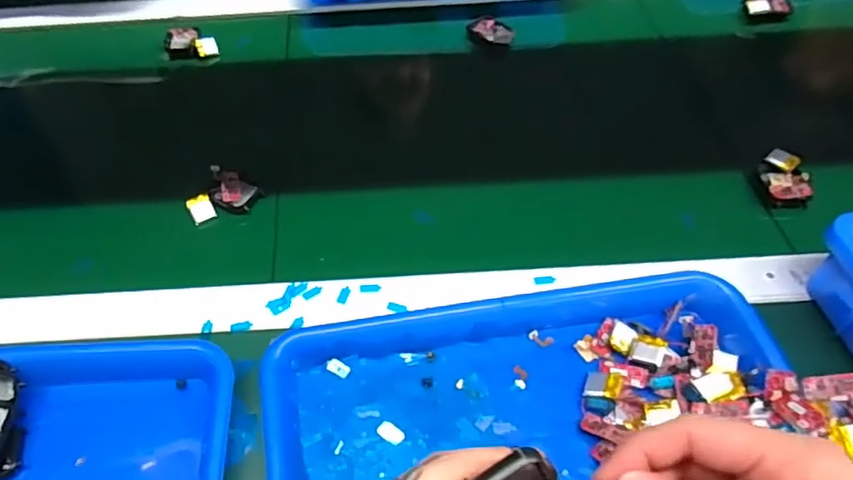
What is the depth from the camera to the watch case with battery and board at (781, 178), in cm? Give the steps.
Edges: (784, 150), (784, 208)
Physical size across the view ~ 4.9 cm
Apparent size = 208 - 150 = 58 px
Focal length ~ 570 px
Depth = focal length * physical size / apparent size = 570 * 4.9 / 58 = 48.2 cm
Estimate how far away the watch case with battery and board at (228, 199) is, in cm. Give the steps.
Edges: (237, 173), (198, 226)
Physical size across the view ~ 5.7 cm
Apparent size = sqrt((237 - 198)**2 + (226 - 173)**2) = 66 px
Depth = focal length * physical size / apparent size = 570 * 5.7 / 66 = 49.2 cm
